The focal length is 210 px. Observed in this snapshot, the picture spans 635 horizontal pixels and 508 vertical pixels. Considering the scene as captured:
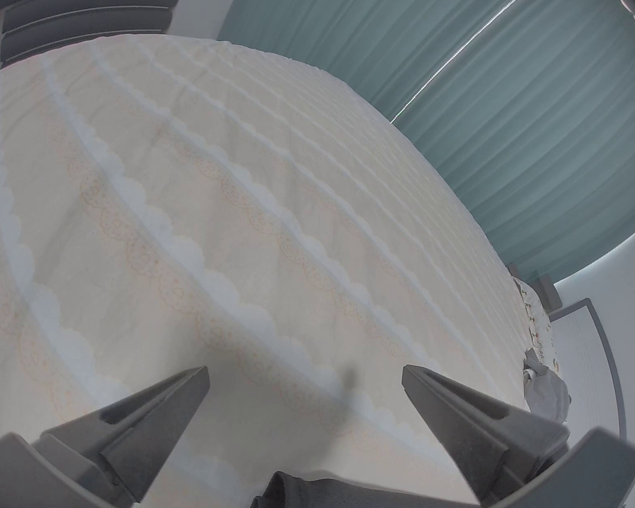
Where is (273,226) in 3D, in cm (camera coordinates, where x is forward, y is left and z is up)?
(15.3, 3.2, 2.0)

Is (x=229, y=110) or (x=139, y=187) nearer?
(x=139, y=187)

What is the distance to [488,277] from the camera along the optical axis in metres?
0.526

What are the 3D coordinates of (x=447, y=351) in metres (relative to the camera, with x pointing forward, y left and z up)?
(0.209, -0.152, -0.110)

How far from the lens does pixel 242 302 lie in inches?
4.44

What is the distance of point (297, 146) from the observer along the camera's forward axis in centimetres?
23.9

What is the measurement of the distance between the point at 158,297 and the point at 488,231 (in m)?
1.754

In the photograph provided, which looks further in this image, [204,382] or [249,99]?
[249,99]

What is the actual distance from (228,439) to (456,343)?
27.1 centimetres

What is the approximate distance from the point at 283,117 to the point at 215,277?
25.8 centimetres

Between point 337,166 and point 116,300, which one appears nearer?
point 116,300

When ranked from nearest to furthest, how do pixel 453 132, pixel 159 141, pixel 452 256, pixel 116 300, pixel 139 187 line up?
pixel 116 300 < pixel 139 187 < pixel 159 141 < pixel 452 256 < pixel 453 132

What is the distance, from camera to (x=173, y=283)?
95mm

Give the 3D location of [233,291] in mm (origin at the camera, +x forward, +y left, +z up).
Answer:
(113, 48, -21)

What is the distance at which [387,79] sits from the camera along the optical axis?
42.14 inches

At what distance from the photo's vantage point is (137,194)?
10.3cm

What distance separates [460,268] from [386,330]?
0.310m

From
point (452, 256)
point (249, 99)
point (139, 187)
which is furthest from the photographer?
point (452, 256)

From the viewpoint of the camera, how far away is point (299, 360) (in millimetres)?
114

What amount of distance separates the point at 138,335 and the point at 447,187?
42.60 inches

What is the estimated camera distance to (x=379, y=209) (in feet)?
0.896

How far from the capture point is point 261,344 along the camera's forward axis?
10.7cm

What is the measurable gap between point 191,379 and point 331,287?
11.1 cm
